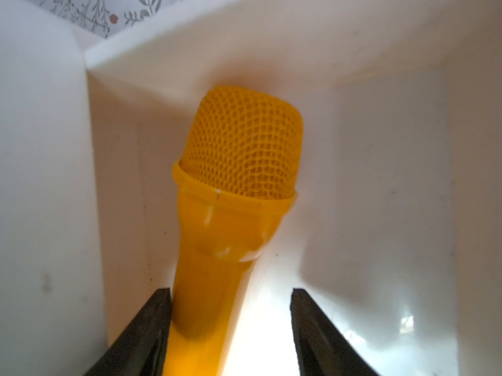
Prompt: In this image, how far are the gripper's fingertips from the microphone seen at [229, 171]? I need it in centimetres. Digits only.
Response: 5.8

